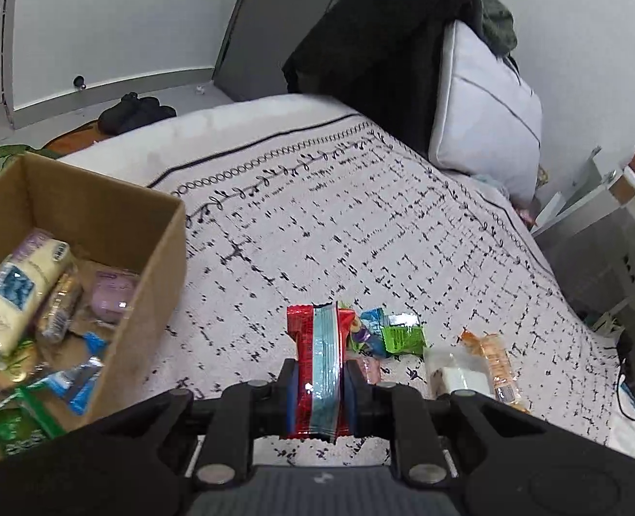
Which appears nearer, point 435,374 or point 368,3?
point 435,374

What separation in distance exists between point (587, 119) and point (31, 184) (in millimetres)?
1055

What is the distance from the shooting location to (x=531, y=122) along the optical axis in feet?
2.128

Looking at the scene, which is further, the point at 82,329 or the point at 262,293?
the point at 262,293

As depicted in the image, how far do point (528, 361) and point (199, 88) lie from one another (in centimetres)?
154.5

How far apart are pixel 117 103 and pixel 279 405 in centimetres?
140.9

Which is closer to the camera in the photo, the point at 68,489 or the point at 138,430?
the point at 68,489

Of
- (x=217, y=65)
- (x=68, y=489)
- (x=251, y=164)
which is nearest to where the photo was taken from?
(x=68, y=489)

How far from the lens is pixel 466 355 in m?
0.324

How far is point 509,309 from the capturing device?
0.412m

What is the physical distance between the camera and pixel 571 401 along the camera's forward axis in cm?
33.7

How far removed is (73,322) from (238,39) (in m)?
1.462

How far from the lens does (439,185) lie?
51.0cm

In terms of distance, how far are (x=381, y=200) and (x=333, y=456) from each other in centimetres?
31.9

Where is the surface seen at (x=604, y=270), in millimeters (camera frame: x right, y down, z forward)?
(760, 17, 732)

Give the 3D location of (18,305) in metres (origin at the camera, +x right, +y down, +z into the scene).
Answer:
(-0.200, 0.027, 0.178)

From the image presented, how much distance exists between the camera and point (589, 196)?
0.469 m

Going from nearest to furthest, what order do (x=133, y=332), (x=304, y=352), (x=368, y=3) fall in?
(x=304, y=352) → (x=133, y=332) → (x=368, y=3)

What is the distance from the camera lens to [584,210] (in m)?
0.480

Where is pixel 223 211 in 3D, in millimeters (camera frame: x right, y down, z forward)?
(-93, -47, 348)

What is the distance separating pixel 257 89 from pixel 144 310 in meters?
1.371

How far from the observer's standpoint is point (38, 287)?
0.201 m

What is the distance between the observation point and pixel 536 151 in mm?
678
